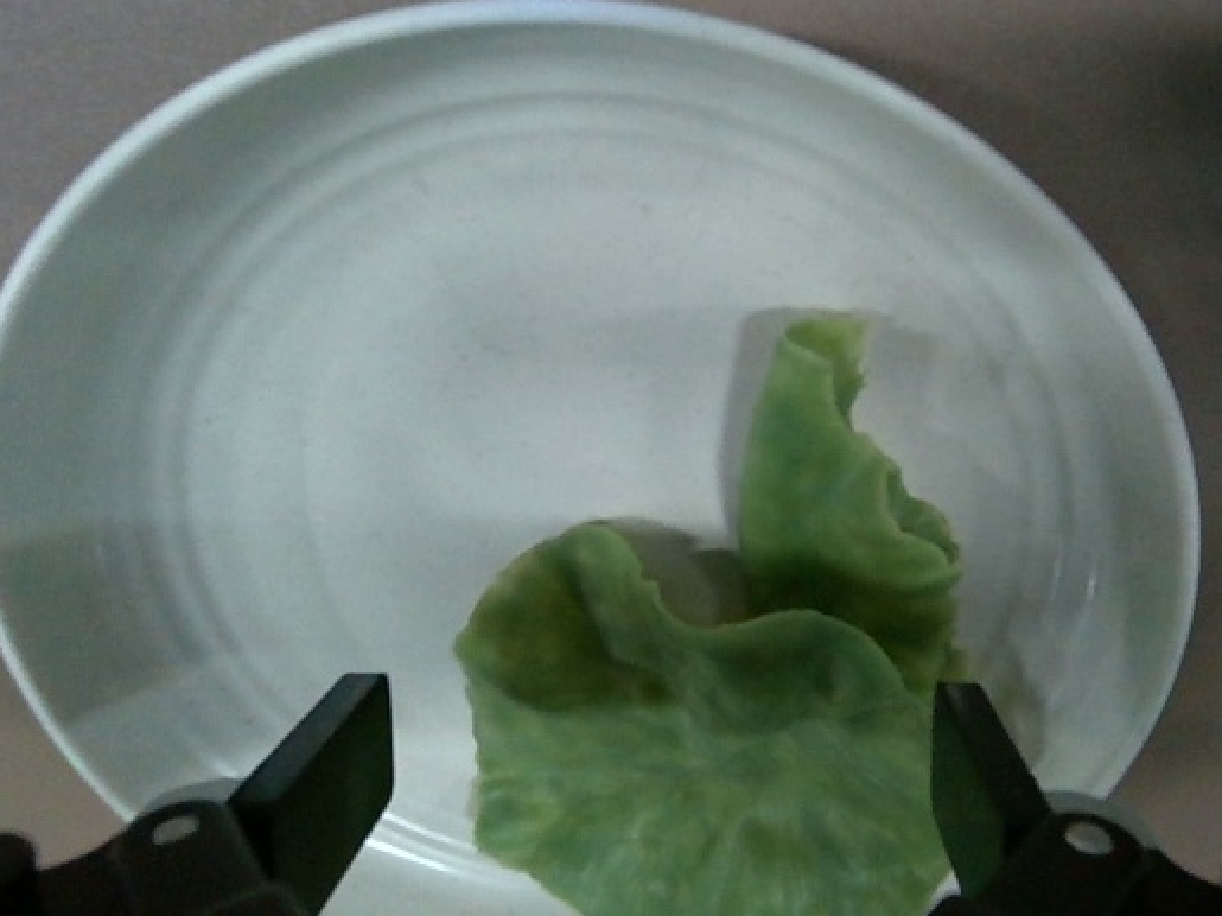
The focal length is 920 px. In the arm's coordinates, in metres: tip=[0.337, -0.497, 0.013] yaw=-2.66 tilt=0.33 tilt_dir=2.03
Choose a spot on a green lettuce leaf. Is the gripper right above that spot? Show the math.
Green lettuce leaf: pixel (717, 722)
Going straight down, the gripper lands at: (665, 701)
Gap right in the image ≈ 0.009 m
Gap up in the image ≈ -0.004 m
Image right, in the arm's axes = (cos(yaw), sin(yaw)) = (cos(-2.66), sin(-2.66)) = (-0.886, -0.463)
Image up, in the arm's axes = (-sin(yaw), cos(yaw)) = (0.463, -0.886)
Move = gap right × image right + gap up × image up = 0.009 × (-0.886, -0.463) + (-0.004) × (0.463, -0.886) = (-0.010, -0.001) m
Goal = tip + move = (0.337, -0.497) + (-0.010, -0.001) = (0.327, -0.498) m
Length of the move = √((-0.010)² + (-0.001)²) = 0.010 m
Lined up (within 0.02 m)? 0.010 < 0.02, so yes
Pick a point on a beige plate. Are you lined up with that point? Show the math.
Beige plate: pixel (383, 345)
Going straight down, the gripper lands at: (665, 701)
Gap right in the image ≈ -0.044 m
Gap up in the image ≈ 0.068 m
Image right, in the arm's axes = (cos(yaw), sin(yaw)) = (cos(-2.66), sin(-2.66)) = (-0.886, -0.463)
Image up, in the arm's axes = (-sin(yaw), cos(yaw)) = (0.463, -0.886)
Move = gap right × image right + gap up × image up = -0.044 × (-0.886, -0.463) + 0.068 × (0.463, -0.886) = (0.070, -0.040) m
Goal = tip + move = (0.337, -0.497) + (0.070, -0.040) = (0.407, -0.537) m
Length of the move = √(0.070² + (-0.040)²) = 0.081 m
Lined up (within 0.02 m)? 0.081 ≥ 0.02, so no
